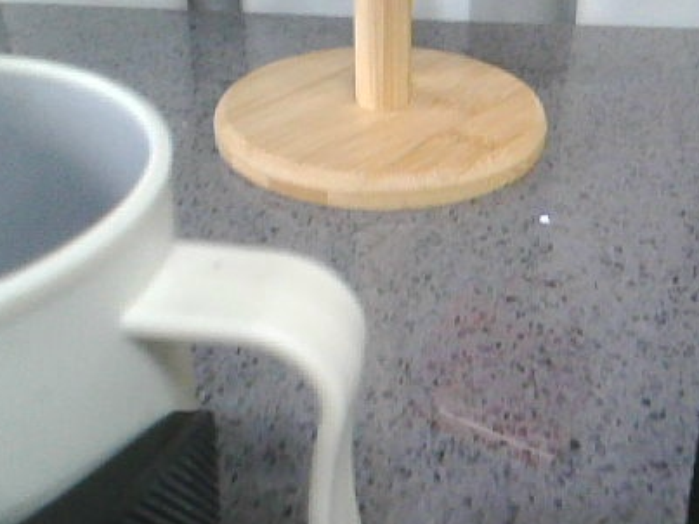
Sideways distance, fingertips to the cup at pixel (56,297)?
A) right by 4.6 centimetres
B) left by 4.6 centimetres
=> B)
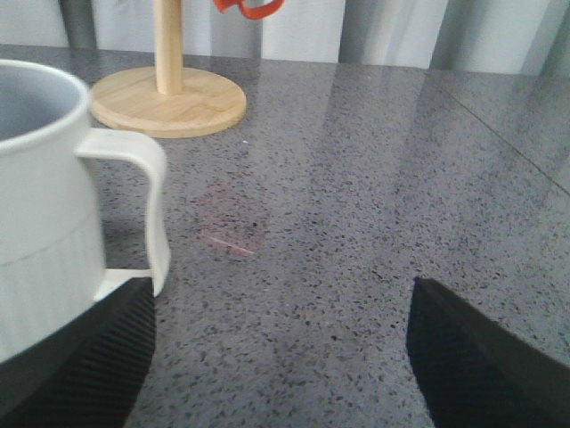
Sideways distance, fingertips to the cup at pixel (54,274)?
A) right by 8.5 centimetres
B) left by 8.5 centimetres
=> B)
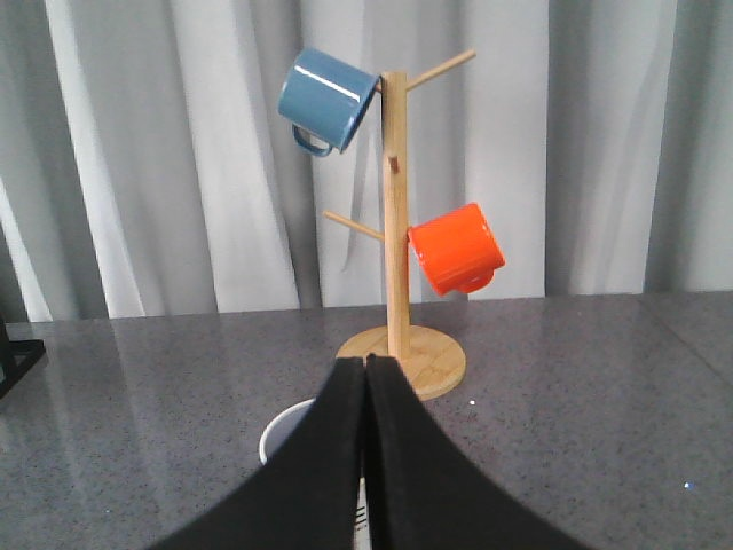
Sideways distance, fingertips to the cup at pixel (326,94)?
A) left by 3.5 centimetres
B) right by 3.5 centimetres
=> A)
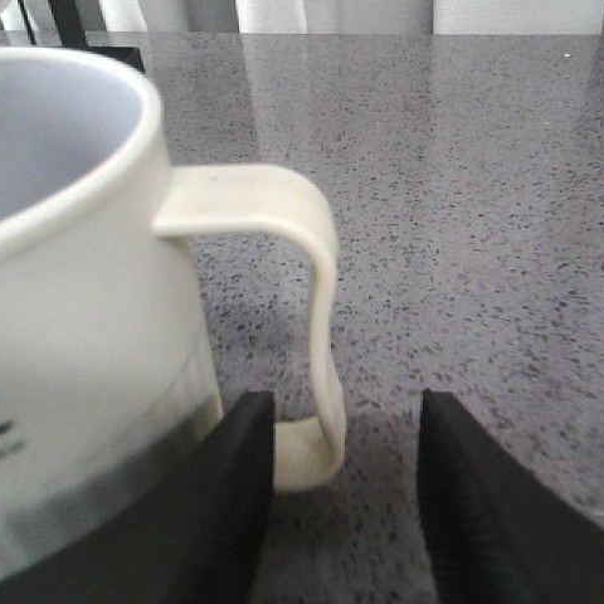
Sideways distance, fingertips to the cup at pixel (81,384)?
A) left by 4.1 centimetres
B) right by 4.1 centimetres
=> A)
